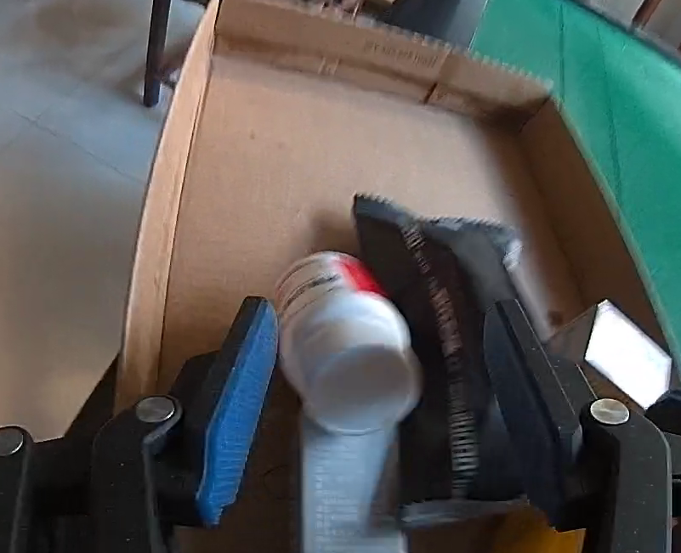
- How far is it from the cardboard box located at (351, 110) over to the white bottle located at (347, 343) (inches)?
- 7 in
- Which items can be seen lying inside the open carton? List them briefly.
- White bottle, black packet, pale flat strip-like item, small box-like item, something yellow
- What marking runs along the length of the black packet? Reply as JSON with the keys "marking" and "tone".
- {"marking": "a line of printed text", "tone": "light"}
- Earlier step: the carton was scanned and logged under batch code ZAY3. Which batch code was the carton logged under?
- The carton was logged under batch code ZAY3.
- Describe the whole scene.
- A gripper with two fingers reaches over an open cardboard carton holding several items. The carton has plain brown walls, and there is grey floor on the left and a green surface on the right. Parts of the picture are blurred, as if the camera or objects were moving.
